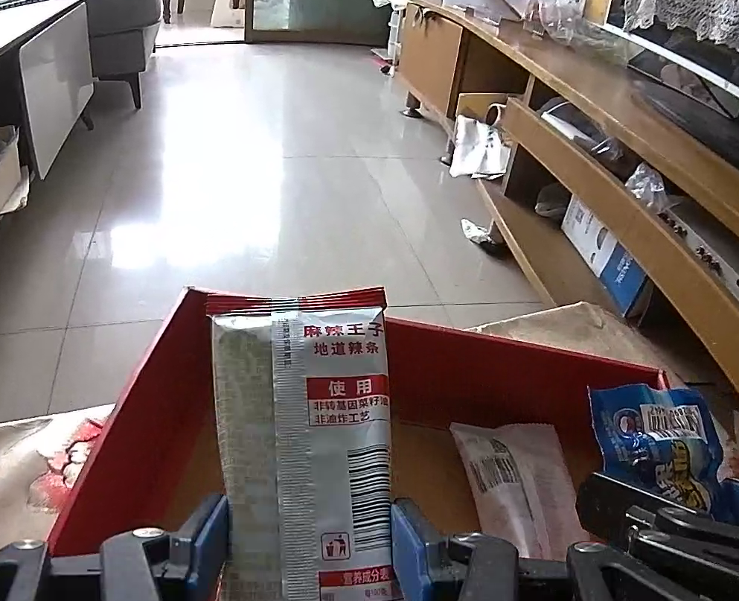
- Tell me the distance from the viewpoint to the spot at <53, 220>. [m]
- Estimated at 0.955 metres.
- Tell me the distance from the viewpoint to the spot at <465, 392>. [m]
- Estimated at 0.304 metres.
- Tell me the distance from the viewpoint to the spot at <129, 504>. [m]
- Estimated at 0.223 metres.
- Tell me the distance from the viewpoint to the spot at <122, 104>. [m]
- Estimated at 1.511 metres.
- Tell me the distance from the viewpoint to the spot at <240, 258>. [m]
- Estimated at 0.918 metres.
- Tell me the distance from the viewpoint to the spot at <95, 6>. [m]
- Estimated at 1.206 metres.
